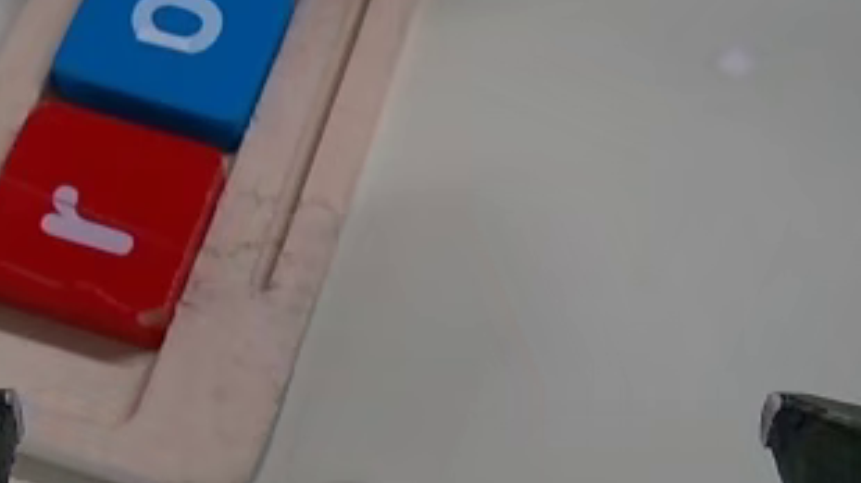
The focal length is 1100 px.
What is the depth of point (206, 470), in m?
0.150
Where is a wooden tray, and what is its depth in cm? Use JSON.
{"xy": [173, 423], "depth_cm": 15.1}
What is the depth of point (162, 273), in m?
0.155
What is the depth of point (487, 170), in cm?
17.3
